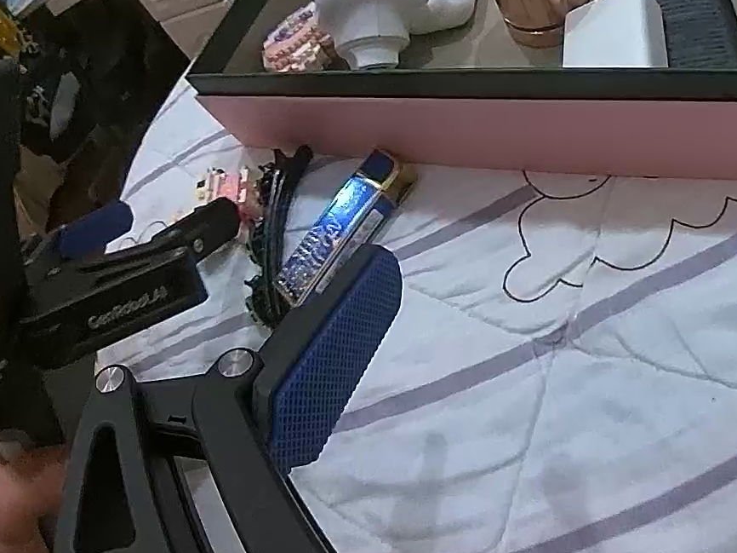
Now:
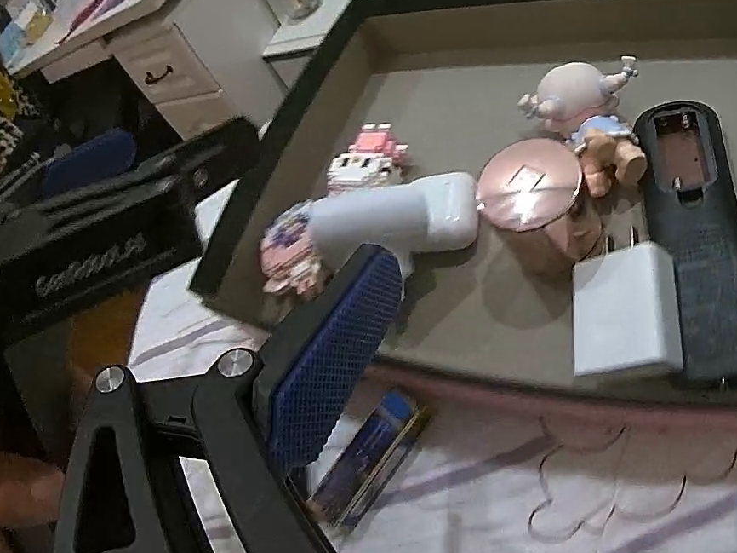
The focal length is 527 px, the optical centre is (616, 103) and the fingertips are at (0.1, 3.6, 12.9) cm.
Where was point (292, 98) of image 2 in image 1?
out of view
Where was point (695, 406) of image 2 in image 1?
[681, 97]
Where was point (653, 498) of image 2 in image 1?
[638, 245]
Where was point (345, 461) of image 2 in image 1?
[318, 232]
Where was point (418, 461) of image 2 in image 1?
[395, 227]
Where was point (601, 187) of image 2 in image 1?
out of view
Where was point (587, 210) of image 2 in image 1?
out of view
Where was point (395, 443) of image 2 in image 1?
[370, 205]
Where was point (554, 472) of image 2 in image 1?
[534, 223]
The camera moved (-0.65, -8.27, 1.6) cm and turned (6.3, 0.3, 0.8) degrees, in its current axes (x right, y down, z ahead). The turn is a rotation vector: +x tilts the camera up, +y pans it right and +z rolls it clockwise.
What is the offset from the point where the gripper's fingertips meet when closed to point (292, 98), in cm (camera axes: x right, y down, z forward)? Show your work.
Match in image 1: out of view, so can't triangulate
Depth ≈ 28.4 cm
Right of the camera ≈ -20.2 cm
Down from the camera ≈ -0.3 cm
From the fingertips = (right, down, depth) - fingertips = (-20.2, -0.3, 28.4) - (0.1, 3.6, 12.9) = (-20.3, -3.9, 15.5) cm
If I closed now, would that point be between the fingertips? no
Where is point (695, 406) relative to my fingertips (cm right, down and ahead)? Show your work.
Match in image 1: (681, 97)
Lens distortion: too large to triangulate
Depth ≈ 14.5 cm
Right of the camera ≈ 2.5 cm
Down from the camera ≈ 9.6 cm
From the fingertips = (right, down, depth) - fingertips = (2.5, 9.6, 14.5) - (0.1, 3.6, 12.9) = (2.4, 6.0, 1.6) cm
If I closed now, would that point be between the fingertips? no
